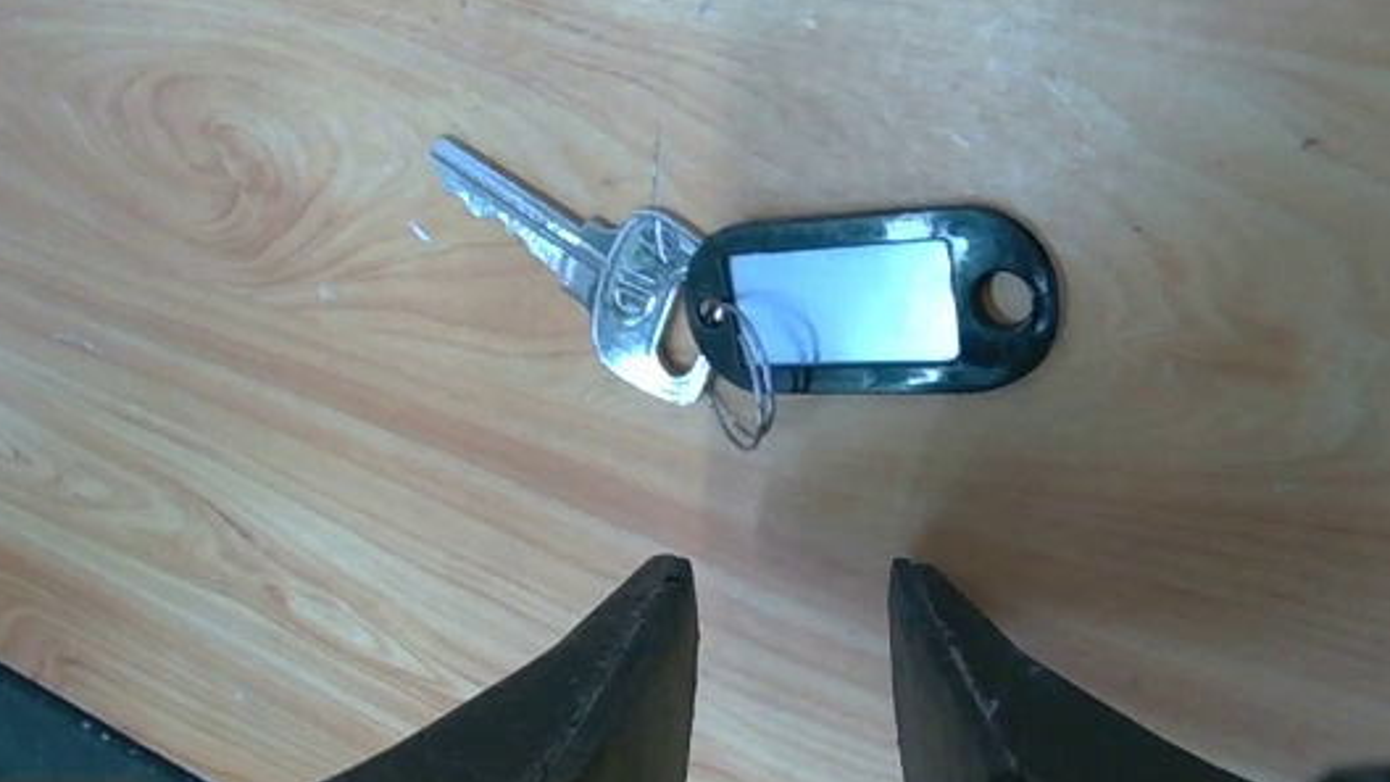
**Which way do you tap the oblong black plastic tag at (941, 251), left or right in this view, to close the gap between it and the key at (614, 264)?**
left

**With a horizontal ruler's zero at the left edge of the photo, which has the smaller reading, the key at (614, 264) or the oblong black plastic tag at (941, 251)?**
the key

